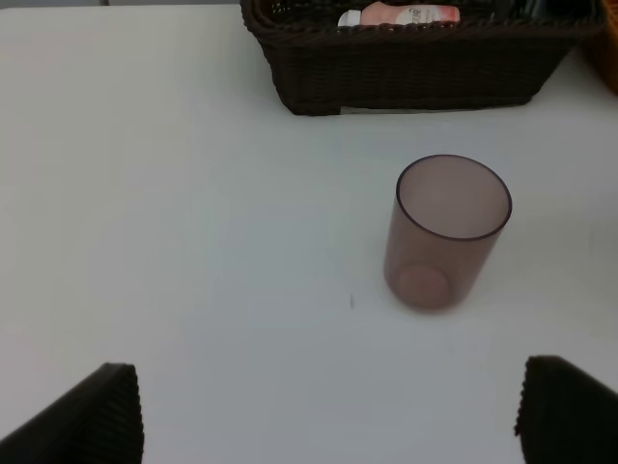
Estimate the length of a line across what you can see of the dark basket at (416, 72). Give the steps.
Real size ≈ 24.7 cm
Opposite edges: (266, 57), (562, 57)
Apparent size = 562 − 266 = 296 px
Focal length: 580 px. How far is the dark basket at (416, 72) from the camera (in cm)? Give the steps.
Distance = focal length × real size ÷ apparent size = 580 × 24.7 ÷ 296 = 48.4 cm
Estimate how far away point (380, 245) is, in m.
0.45
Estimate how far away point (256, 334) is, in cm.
39.4
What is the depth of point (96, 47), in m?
0.57
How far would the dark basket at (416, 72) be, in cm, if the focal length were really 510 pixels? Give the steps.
Distance = focal length × real size ÷ apparent size = 510 × 24.7 ÷ 296 = 42.6 cm
